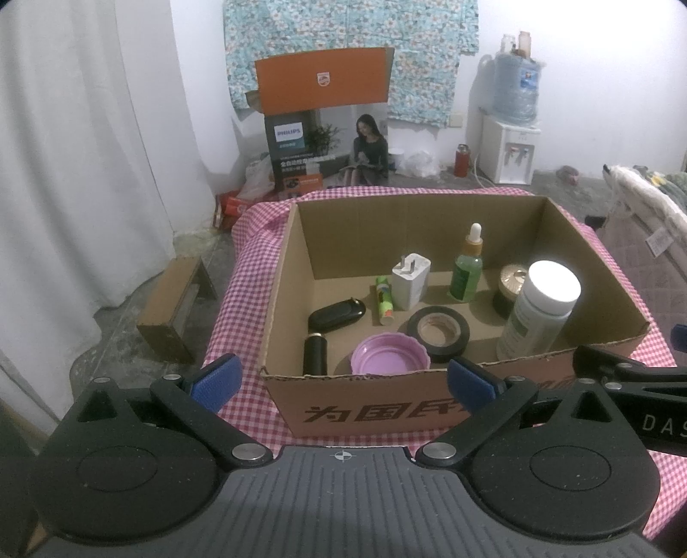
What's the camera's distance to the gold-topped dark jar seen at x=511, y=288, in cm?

It's roughly 32.6 cm from the lens.

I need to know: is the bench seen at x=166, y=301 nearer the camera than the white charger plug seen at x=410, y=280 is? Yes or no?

No.

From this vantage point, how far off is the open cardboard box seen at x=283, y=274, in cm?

Maybe 26.7 cm.

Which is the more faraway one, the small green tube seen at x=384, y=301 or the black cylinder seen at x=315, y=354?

The small green tube is the more distant one.

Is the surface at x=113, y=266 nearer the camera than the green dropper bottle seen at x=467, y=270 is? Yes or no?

No.

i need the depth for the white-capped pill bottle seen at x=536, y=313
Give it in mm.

I'd say 238 mm.

